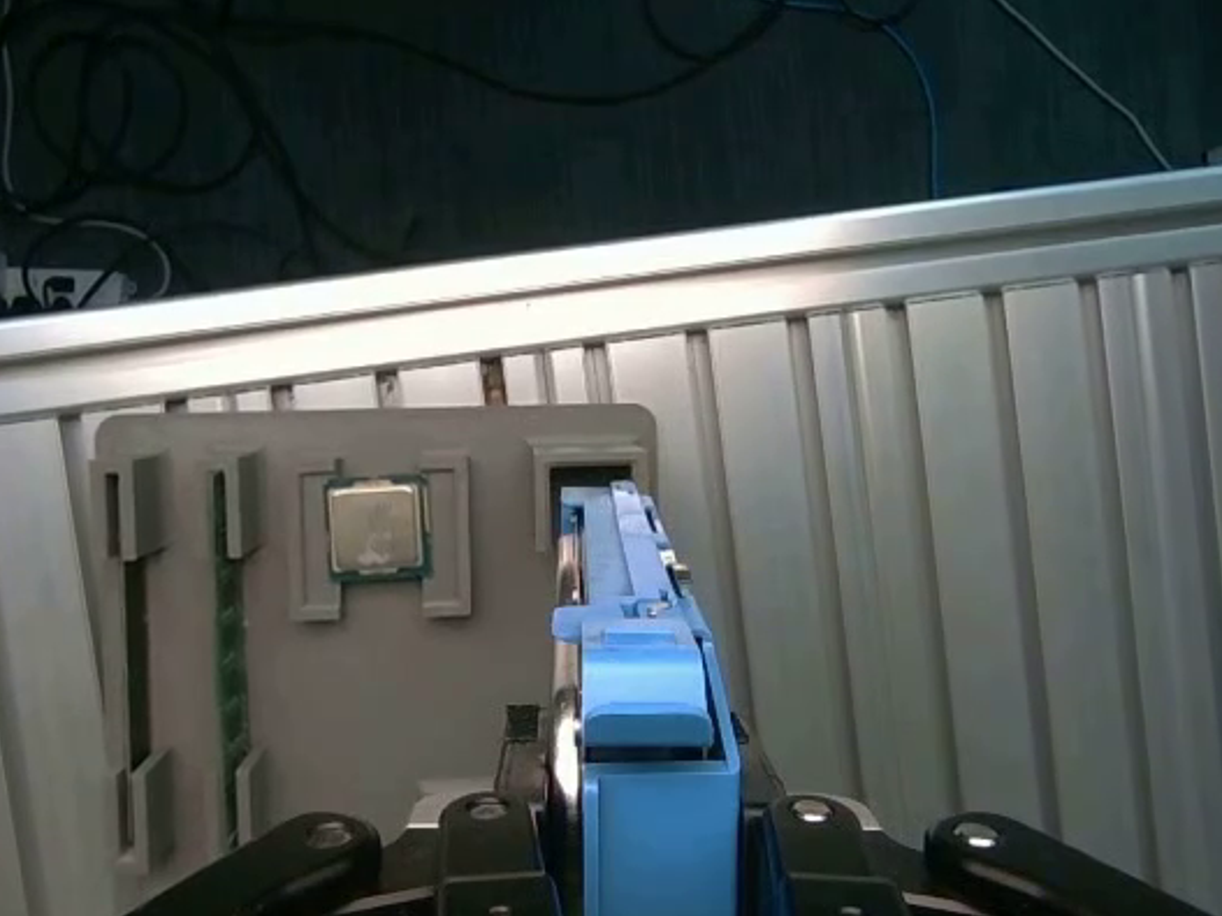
The real-world width of the square processor chip is close to 35 mm.
The disk and the grey holder tray differ in depth, and the closer of them is the disk.
In this image, the depth of the square processor chip is roughly 330 mm.
